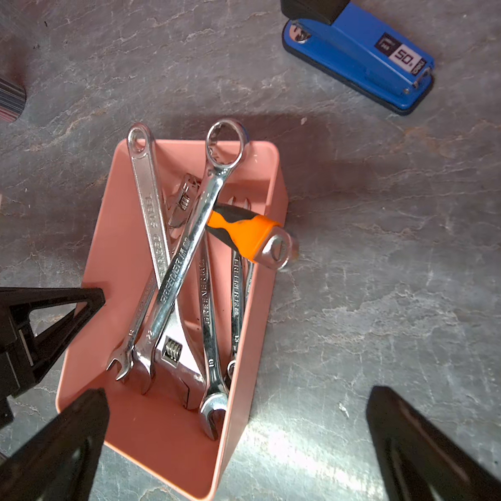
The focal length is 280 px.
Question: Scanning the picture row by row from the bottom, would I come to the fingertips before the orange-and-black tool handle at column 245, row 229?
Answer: Yes.

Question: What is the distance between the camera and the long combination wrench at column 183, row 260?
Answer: Roughly 241 mm.

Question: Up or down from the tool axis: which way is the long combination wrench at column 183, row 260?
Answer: Shift down.

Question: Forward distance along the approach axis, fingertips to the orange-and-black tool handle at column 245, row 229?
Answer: 106 mm or so.

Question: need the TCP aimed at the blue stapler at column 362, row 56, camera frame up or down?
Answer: Move up in the image.

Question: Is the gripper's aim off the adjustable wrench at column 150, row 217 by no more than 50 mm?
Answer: no

